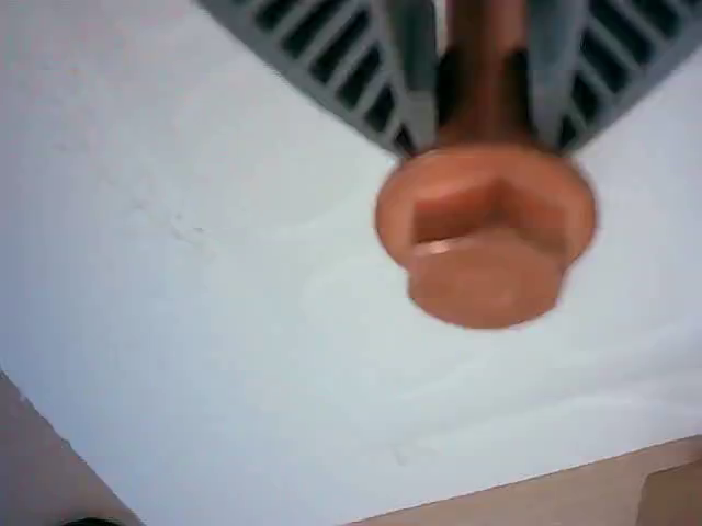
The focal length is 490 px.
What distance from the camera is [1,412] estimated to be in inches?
8.80

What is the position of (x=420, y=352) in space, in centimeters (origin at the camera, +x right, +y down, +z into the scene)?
(3.4, 4.3, 24.0)

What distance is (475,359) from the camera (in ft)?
0.78

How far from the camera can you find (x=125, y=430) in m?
0.23

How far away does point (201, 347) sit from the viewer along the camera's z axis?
0.25m

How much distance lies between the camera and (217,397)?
0.807 ft

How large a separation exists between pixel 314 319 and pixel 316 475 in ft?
0.24

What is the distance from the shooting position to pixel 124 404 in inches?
9.32

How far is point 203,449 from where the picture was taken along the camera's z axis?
0.23 meters

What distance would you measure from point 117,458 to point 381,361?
0.13 metres

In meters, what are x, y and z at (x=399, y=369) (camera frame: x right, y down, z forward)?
(0.024, 0.053, 0.245)

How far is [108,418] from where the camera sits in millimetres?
233

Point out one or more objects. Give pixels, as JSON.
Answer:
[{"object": "bolt", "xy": [483, 230]}]

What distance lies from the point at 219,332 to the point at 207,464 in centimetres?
6.1

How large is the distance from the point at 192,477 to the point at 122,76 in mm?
175
